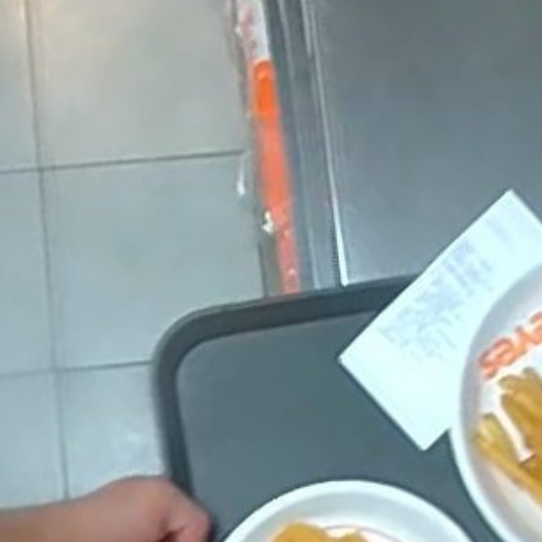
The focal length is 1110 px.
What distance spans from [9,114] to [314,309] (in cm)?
101.6

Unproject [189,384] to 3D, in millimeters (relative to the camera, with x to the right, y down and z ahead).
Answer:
(-50, 71, 690)

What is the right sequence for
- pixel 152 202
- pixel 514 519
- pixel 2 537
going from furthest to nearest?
pixel 152 202
pixel 514 519
pixel 2 537

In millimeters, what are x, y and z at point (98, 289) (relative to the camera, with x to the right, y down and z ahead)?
(-236, 28, 1553)

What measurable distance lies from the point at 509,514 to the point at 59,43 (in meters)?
1.184

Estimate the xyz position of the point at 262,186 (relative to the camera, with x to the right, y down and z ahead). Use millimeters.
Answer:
(-9, -100, 1372)

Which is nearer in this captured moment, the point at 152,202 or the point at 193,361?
the point at 193,361

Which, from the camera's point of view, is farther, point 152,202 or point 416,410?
point 152,202

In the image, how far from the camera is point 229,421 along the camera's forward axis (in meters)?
0.692

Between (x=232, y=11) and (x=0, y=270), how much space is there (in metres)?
0.477

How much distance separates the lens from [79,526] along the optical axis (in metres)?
0.605

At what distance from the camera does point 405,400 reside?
0.673 metres

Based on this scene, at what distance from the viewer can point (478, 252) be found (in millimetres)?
687

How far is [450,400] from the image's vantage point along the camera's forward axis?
66.4 centimetres

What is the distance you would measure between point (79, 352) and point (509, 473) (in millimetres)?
983

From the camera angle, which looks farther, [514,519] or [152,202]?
[152,202]

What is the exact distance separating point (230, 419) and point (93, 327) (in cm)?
88.2

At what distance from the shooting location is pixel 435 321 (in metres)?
0.674

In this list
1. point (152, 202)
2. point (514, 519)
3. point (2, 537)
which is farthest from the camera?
point (152, 202)

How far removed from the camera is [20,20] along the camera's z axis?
1.651 meters

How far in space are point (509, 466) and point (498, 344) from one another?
7.6 cm

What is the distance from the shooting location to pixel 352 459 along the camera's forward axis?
2.257 feet

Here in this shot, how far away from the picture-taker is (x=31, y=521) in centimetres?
59.5
